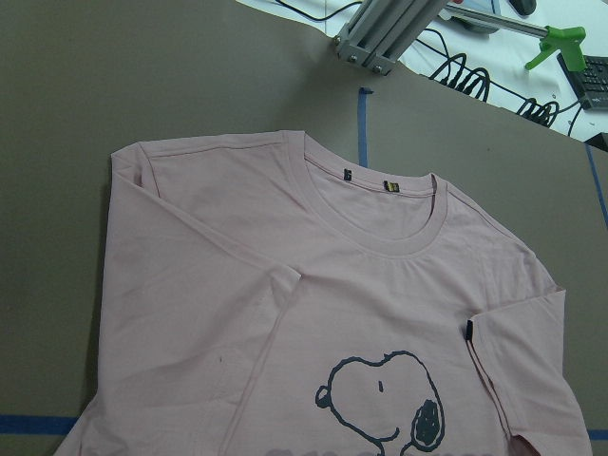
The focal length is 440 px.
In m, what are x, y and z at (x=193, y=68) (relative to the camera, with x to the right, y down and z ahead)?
(-0.101, -0.147, 0.401)

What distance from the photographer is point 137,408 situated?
27.9 centimetres

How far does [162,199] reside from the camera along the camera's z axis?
34.3 cm

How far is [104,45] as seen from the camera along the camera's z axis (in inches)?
14.57

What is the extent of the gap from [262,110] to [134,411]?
276mm

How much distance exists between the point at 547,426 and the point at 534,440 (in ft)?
0.08

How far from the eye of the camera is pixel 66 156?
1.061 ft

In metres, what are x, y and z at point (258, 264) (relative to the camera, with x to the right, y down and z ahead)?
(-0.037, 0.027, 0.356)

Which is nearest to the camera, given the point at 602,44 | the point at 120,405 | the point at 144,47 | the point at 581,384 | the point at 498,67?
the point at 120,405

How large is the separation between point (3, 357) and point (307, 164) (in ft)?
0.91

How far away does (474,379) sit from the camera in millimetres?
411

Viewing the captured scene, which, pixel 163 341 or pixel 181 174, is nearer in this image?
pixel 163 341

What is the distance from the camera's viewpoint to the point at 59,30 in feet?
1.17

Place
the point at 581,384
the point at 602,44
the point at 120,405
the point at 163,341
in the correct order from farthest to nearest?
the point at 602,44, the point at 581,384, the point at 163,341, the point at 120,405

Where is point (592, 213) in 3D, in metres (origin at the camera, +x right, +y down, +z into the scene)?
(0.395, -0.024, 0.605)

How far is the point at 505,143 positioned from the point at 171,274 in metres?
0.46

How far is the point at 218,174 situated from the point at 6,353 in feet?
0.64

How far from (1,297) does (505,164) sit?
0.54m

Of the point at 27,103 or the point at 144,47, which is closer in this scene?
the point at 27,103

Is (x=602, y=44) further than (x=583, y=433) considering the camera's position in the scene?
Yes

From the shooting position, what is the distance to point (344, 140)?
451 mm

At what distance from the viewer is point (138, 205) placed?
12.99 inches

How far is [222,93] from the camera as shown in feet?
1.33
